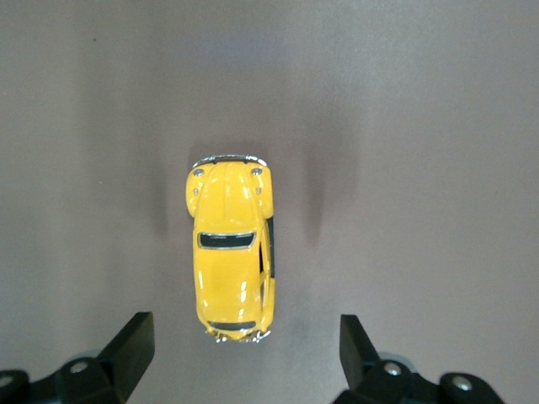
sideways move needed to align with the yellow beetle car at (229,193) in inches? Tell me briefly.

I'd say 0.4 in left.

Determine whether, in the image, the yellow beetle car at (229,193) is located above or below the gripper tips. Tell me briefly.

The yellow beetle car at (229,193) appears above the gripper tips in the image.

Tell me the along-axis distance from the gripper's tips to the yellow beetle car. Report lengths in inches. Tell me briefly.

The yellow beetle car: 0.4 in.

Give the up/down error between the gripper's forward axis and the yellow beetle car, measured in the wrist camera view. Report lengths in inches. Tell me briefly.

The yellow beetle car is 2.5 in up.

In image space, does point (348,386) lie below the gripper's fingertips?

Yes.

